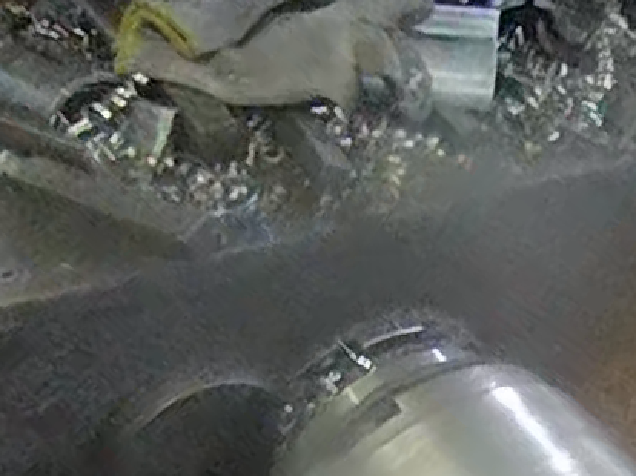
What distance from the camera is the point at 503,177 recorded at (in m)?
0.52

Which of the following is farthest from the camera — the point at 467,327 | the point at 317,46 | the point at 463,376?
the point at 467,327

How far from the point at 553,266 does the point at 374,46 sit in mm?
192

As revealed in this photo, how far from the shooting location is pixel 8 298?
40.5 cm

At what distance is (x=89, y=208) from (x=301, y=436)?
0.553ft

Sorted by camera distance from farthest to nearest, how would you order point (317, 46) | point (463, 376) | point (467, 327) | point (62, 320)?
point (467, 327), point (317, 46), point (463, 376), point (62, 320)

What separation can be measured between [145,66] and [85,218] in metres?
0.11

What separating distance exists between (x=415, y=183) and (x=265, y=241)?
94 mm

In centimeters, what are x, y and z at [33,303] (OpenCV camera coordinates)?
(-12.7, 2.9, 40.5)

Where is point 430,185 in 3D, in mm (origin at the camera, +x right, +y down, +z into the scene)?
(64, -30, 491)

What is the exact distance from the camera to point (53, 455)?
45.6 centimetres

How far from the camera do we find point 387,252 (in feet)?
1.61

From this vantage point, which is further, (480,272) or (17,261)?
(480,272)

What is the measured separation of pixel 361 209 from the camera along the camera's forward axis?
471 mm

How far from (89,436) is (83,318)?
0.247ft

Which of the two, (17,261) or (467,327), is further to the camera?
(467,327)

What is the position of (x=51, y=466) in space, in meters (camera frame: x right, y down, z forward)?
(-0.135, 0.117, 0.460)

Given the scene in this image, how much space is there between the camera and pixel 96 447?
1.518ft

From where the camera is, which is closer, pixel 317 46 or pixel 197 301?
pixel 197 301

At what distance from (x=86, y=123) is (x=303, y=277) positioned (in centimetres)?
13.9

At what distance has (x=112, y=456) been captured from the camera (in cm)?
47.0

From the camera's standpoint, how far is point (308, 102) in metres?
0.51

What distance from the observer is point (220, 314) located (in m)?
0.45
